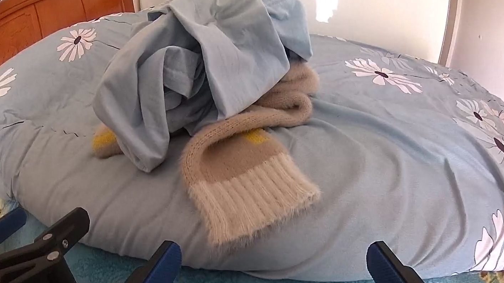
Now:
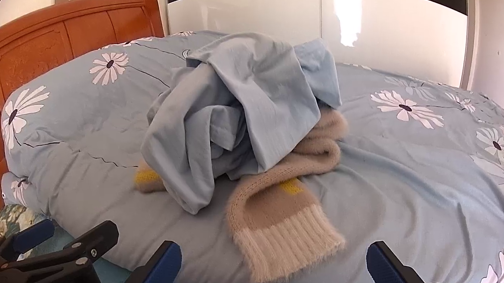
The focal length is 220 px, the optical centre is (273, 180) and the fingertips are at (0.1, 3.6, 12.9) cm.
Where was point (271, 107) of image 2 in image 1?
[233, 50]
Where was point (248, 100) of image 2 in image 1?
[206, 40]
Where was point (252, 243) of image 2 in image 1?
[209, 197]
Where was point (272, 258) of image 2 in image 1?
[233, 214]
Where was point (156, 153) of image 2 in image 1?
[108, 105]
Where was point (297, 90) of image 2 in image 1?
[263, 37]
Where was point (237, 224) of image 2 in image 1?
[193, 176]
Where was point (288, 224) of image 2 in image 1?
[252, 174]
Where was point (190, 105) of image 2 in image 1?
[145, 48]
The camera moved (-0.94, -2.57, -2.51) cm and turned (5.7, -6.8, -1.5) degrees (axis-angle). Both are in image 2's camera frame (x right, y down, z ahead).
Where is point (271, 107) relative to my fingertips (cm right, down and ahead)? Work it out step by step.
In image 1: (233, 50)
Lens distortion: too large to triangulate
Depth by eye ≈ 20.2 cm
Right of the camera ≈ -0.2 cm
Down from the camera ≈ -7.0 cm
Offset = (right, down, depth) - fingertips = (-0.2, -7.0, 20.2) - (0.1, 3.6, 12.9) = (-0.3, -10.6, 7.3) cm
Between the fingers? no
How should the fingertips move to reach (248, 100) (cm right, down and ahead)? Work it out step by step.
In image 1: (206, 40)
Lens distortion: too large to triangulate
Depth by eye ≈ 18.0 cm
Right of the camera ≈ -2.2 cm
Down from the camera ≈ -6.9 cm
Offset = (right, down, depth) - fingertips = (-2.2, -6.9, 18.0) - (0.1, 3.6, 12.9) = (-2.3, -10.5, 5.1) cm
Between the fingers? no
